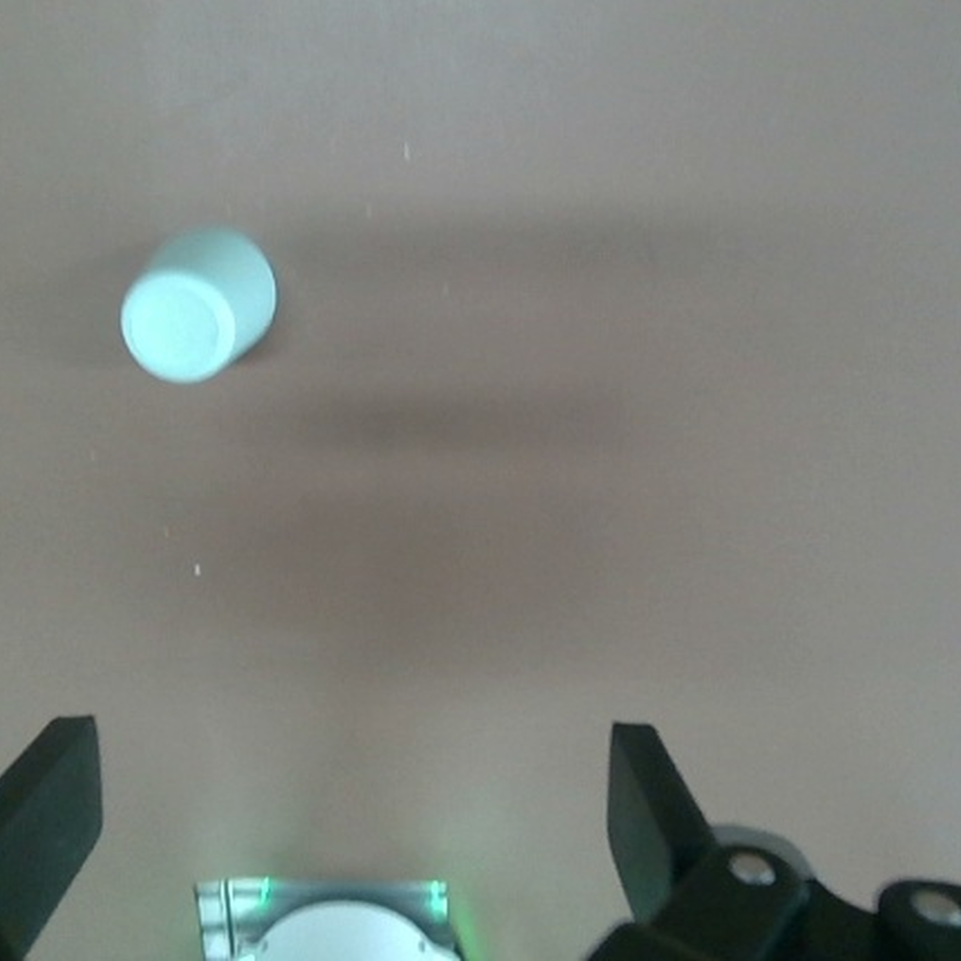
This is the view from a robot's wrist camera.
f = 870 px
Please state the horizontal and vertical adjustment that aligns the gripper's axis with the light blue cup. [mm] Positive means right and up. (-94, 88)
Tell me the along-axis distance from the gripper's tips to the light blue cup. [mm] 267
